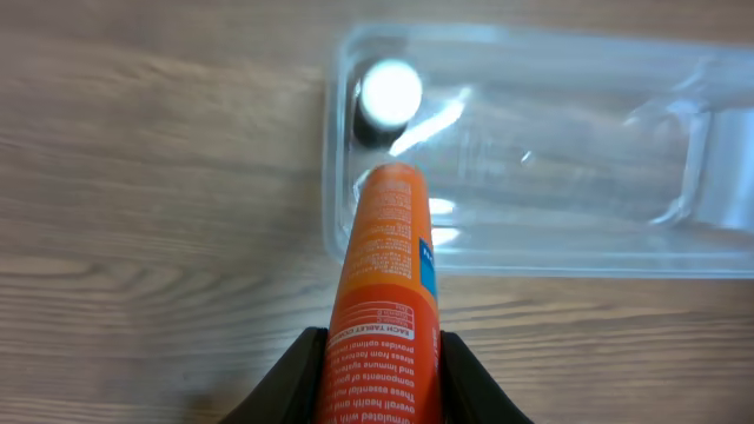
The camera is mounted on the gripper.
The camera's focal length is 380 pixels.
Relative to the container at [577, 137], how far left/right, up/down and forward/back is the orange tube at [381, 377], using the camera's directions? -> Left by 161 millimeters, down by 92 millimeters, back by 238 millimeters.
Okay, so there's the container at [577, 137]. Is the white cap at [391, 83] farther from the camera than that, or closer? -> Closer.
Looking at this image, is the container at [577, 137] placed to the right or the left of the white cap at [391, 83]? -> Right.
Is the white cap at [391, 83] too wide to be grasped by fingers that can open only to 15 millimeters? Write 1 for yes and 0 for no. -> 1
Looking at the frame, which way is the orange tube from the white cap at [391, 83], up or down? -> Down.
